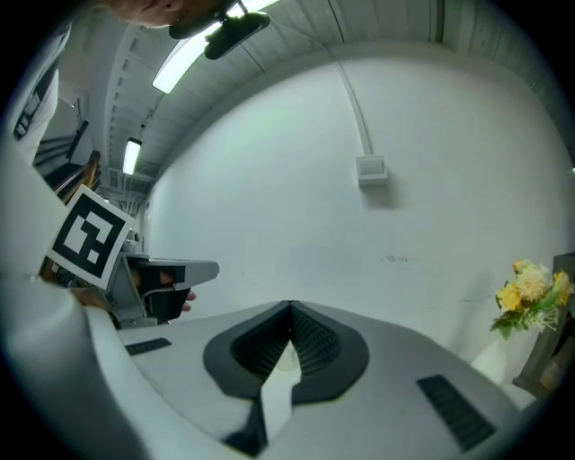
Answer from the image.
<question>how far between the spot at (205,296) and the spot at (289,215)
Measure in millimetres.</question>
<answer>706</answer>
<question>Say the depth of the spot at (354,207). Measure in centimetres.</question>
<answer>38.3</answer>
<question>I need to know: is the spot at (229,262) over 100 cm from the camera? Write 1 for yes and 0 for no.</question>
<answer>0</answer>
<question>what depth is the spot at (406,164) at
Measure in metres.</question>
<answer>0.317</answer>
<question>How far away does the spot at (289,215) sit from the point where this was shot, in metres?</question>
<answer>0.480</answer>
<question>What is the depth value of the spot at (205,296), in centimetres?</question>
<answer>69.2</answer>
